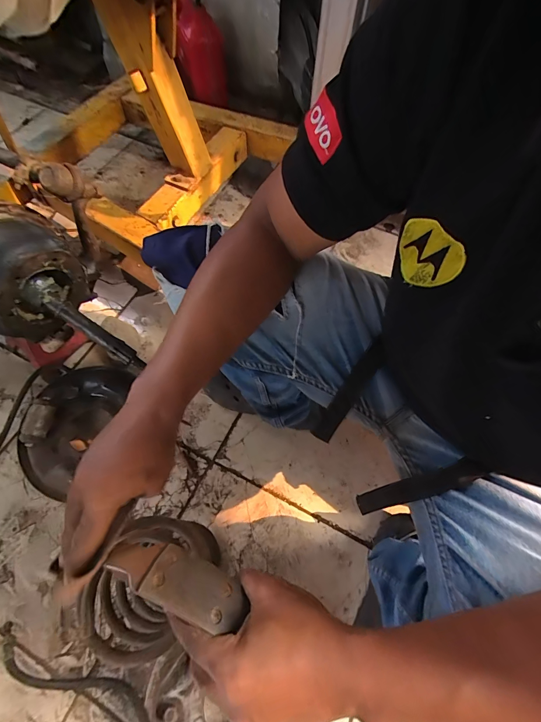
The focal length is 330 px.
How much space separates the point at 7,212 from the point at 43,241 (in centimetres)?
6.6

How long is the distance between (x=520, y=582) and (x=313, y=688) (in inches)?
7.89

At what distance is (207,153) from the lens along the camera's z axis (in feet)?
2.677

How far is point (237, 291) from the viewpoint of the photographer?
0.307m

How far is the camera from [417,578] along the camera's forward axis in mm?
456

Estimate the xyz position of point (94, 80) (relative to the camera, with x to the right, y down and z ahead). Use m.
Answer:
(-0.625, -0.998, 1.162)

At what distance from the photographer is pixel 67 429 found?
2.228 feet

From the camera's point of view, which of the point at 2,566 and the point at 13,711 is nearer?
the point at 13,711

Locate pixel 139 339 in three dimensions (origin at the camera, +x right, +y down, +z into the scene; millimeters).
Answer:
(-317, -53, 789)

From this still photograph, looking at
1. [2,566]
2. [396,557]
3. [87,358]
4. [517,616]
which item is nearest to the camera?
[517,616]

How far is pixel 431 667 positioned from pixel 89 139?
121.5cm

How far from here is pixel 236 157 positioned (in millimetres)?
894

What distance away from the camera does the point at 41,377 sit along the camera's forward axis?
29.09 inches

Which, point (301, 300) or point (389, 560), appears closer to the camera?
point (301, 300)

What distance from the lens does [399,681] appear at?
0.197 meters

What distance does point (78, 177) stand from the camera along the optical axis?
46.2cm

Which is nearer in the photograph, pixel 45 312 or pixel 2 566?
pixel 45 312

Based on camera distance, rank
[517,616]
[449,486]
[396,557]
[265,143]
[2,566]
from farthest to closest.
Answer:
1. [265,143]
2. [2,566]
3. [396,557]
4. [449,486]
5. [517,616]

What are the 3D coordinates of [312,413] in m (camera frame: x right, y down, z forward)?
(0.082, 0.101, 0.633)

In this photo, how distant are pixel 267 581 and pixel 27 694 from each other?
0.587 meters

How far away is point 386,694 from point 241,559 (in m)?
0.459

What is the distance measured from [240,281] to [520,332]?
0.219 metres

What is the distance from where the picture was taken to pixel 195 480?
67.1 centimetres
